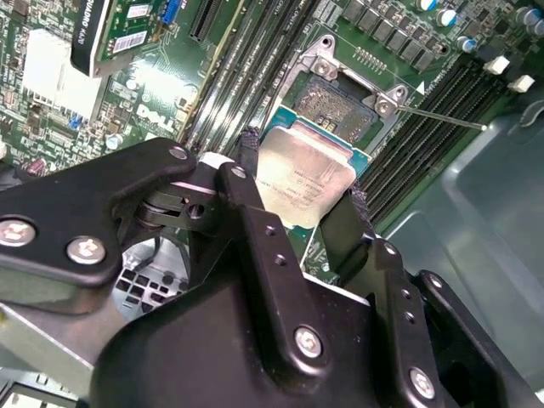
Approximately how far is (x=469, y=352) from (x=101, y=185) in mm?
104

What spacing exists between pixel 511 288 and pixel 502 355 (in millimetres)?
85

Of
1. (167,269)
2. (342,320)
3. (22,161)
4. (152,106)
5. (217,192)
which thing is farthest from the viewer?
(167,269)

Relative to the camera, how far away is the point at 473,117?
21.3 cm

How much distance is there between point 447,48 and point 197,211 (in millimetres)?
180

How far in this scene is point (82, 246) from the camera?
0.199ft

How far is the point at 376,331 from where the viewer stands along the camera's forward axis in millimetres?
82

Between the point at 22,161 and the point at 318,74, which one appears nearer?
the point at 318,74

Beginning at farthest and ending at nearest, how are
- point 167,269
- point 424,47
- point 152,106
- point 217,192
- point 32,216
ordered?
1. point 167,269
2. point 152,106
3. point 424,47
4. point 217,192
5. point 32,216

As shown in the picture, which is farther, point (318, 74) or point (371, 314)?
point (318, 74)

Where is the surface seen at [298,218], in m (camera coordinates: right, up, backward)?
(0.013, -0.008, -0.158)

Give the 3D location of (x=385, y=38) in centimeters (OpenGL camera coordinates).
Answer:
(6.6, 9.4, -19.2)

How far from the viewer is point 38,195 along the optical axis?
6.6 cm

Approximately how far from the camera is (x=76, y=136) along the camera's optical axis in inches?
9.35

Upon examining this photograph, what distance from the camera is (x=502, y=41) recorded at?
7.55 inches

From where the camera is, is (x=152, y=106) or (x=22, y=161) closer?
(x=152, y=106)

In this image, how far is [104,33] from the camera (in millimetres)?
136

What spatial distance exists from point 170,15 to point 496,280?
0.222 meters

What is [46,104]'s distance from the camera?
22.5 centimetres

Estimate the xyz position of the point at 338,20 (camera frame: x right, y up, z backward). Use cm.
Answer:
(3.9, 10.3, -19.0)

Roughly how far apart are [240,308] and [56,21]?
0.717ft

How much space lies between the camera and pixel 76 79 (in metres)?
0.207

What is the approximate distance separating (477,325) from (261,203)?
7.4cm
